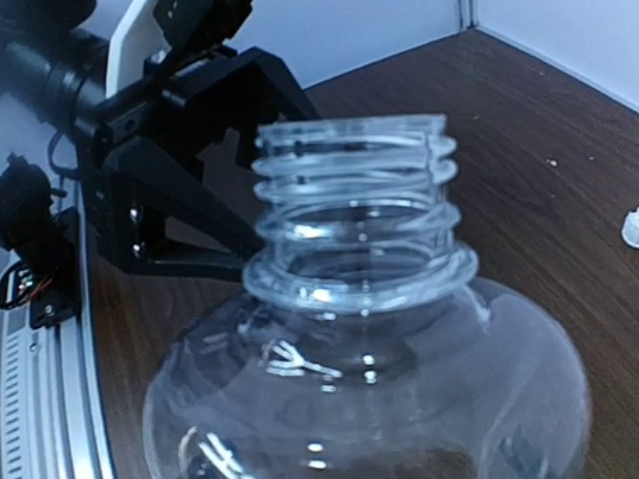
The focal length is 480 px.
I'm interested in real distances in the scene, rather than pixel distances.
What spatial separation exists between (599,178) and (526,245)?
0.440 ft

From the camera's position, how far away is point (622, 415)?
0.928 feet

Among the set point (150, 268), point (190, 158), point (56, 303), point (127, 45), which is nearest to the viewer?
point (127, 45)

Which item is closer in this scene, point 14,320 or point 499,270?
point 499,270

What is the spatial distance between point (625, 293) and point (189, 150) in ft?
1.189

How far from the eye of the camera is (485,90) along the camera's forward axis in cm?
60.6

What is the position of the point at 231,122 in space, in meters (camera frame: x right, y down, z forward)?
(-0.045, -0.059, 0.234)

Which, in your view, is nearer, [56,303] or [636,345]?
[636,345]

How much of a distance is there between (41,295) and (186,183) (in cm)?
43.0

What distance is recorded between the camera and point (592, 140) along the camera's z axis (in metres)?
0.489

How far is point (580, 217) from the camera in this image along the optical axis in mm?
419

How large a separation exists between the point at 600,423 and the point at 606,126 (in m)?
0.382

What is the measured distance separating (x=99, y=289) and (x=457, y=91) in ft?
1.718

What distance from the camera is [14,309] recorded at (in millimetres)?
496

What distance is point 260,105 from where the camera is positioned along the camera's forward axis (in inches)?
9.11

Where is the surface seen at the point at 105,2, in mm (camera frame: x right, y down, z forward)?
(-298, -314, 544)

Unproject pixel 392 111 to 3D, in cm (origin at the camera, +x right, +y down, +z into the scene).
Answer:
(9.6, -17.0, 60.8)

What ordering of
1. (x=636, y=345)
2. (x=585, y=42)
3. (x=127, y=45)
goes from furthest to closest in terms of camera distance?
(x=585, y=42) > (x=636, y=345) > (x=127, y=45)

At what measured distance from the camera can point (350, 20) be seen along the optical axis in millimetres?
719

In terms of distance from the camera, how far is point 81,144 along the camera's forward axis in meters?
0.174

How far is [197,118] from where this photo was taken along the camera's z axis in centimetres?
20.4

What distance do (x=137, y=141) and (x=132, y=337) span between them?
12.70 inches

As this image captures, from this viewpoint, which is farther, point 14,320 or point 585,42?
point 585,42
